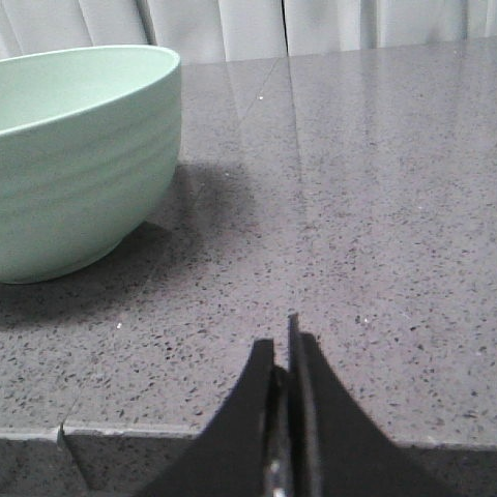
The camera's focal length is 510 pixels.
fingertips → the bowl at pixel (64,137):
144 millimeters
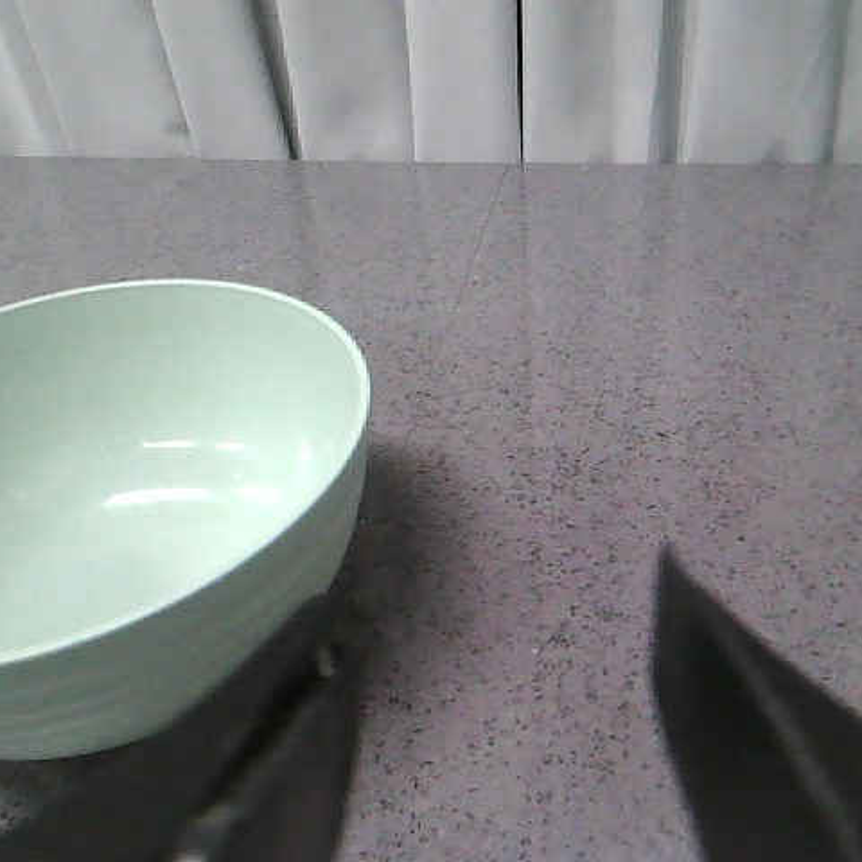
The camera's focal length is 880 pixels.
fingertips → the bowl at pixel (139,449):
305 millimeters
